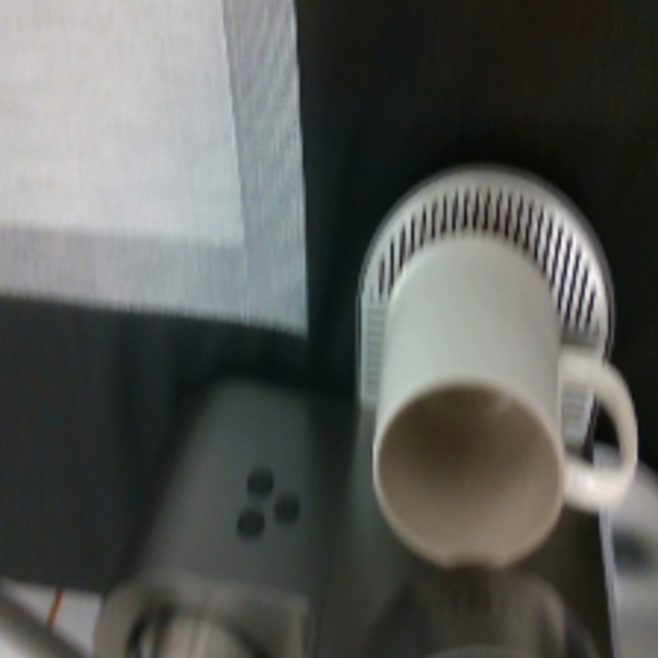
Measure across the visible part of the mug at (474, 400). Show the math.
True span ≈ 13.7 cm
Opposite edges: (380, 400), (630, 400)
Apparent span = 630 - 380 = 250 px
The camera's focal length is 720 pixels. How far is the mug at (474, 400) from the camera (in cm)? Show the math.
Depth = focal length * true span / apparent span = 720 * 13.7 / 250 = 39.5 cm
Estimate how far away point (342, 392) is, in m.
0.490
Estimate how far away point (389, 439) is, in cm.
38.8
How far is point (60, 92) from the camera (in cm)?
44.3
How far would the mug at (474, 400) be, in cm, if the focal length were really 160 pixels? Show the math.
Depth = focal length * true span / apparent span = 160 * 13.7 / 250 = 8.8 cm
